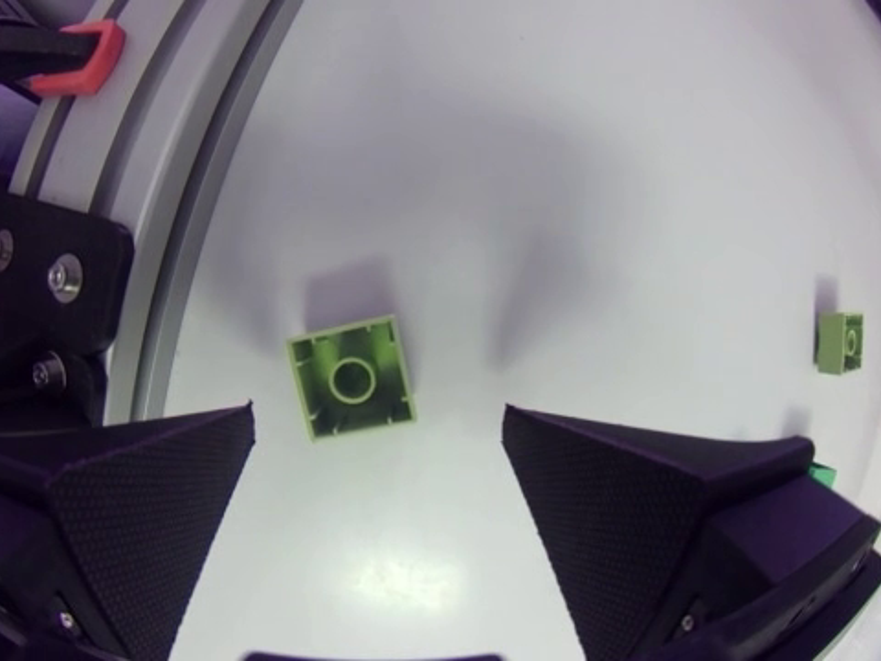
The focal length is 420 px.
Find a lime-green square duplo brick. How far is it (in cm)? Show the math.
Location: (349, 366)
Opposite edges: (298, 390), (404, 367)
Apparent span = sqrt((404 - 298)^2 + (390 - 367)^2) = 108 px
Real span: about 3.2 cm
Depth = focal length * real span / apparent span = 420 * 3.2 / 108 = 12.4 cm
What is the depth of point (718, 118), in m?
0.135
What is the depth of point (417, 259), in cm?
14.0
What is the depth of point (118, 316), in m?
0.102
